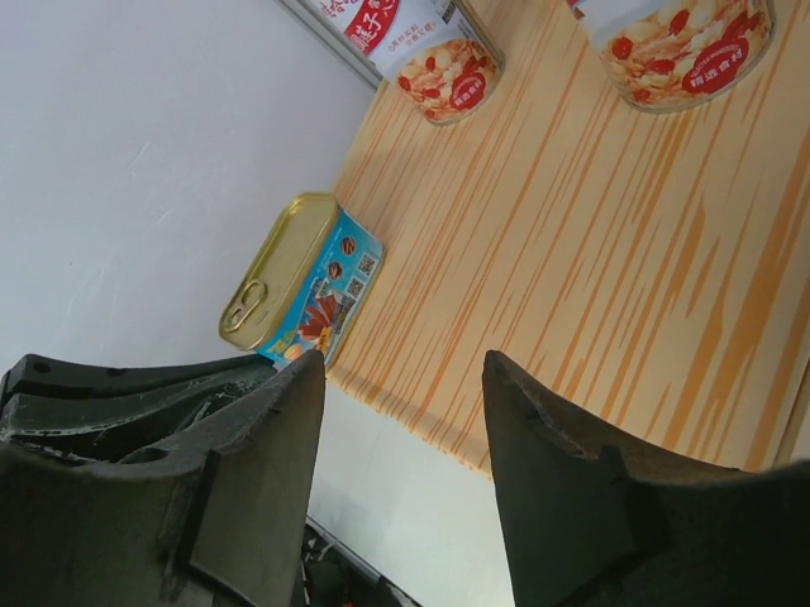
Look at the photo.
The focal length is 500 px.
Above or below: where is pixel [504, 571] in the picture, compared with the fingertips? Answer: below
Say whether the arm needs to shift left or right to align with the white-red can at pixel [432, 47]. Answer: right
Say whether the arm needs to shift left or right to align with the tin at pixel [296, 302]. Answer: left
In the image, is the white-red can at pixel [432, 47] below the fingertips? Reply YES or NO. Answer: NO
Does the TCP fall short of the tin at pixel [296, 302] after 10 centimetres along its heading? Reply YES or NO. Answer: NO
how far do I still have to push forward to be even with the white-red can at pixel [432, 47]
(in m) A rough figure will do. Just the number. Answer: 0.20
